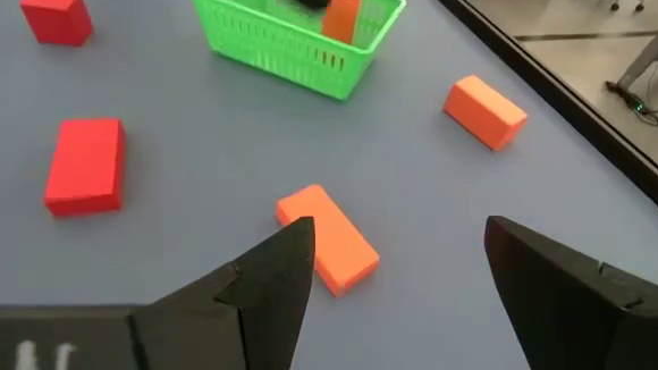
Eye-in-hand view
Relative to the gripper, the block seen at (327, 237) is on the left.
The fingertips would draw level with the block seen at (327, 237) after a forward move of 3 inches.
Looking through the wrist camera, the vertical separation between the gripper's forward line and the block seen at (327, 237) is 2 inches down.
